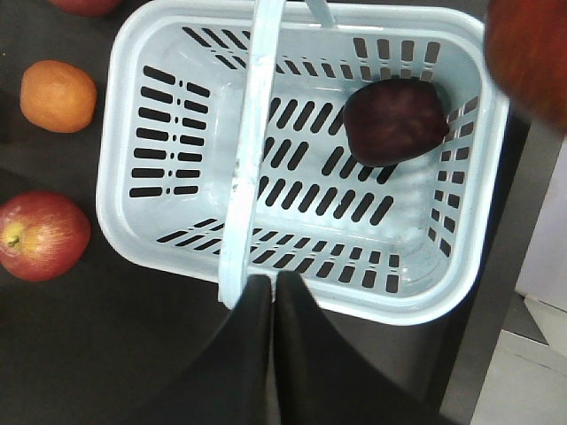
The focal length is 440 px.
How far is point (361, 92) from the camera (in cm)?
35.8
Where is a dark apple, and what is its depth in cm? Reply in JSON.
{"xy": [44, 227], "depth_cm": 44.0}
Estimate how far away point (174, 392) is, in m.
0.067
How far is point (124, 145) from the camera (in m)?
0.338
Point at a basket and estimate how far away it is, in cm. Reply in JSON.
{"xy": [383, 243], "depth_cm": 41.3}
